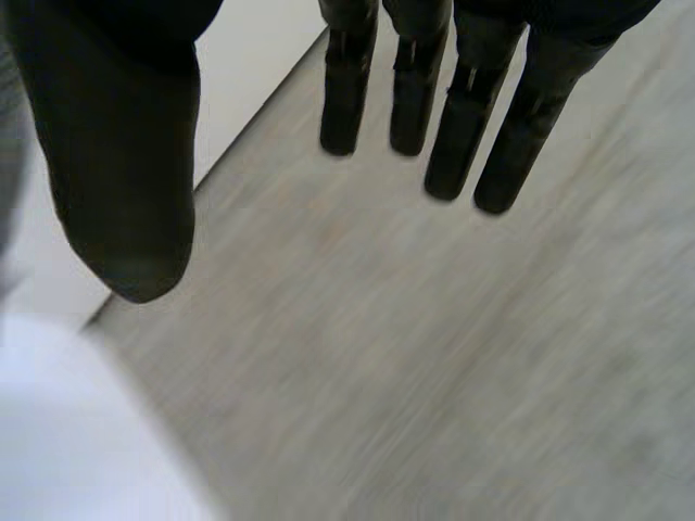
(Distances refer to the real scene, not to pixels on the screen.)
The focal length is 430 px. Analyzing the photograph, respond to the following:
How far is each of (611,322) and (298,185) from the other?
0.498 meters

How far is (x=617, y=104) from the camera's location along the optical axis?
1.838ft

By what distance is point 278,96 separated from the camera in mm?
830

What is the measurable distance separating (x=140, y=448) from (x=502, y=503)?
1.498 feet

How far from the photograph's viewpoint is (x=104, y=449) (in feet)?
1.706

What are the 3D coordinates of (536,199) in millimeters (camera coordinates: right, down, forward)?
(253, -76, 558)

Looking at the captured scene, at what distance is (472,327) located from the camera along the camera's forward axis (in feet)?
1.747

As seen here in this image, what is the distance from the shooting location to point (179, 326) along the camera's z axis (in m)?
0.725

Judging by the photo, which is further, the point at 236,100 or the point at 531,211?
the point at 236,100

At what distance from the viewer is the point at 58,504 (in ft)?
1.347

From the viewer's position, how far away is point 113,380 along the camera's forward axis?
0.674 metres

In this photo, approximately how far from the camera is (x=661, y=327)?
17.83 inches

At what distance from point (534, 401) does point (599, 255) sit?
188 mm

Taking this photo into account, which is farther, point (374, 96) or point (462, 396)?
point (374, 96)

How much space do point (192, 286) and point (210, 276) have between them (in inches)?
1.49

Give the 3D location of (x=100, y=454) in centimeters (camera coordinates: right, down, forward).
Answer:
(-29.2, 23.7, 50.8)

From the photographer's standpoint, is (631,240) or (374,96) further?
(374,96)

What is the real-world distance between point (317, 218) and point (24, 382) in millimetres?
449

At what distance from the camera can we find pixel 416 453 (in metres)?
0.505

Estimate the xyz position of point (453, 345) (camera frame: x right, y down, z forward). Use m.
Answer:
(0.137, 0.111, 0.534)

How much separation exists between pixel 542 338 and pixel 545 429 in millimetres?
100
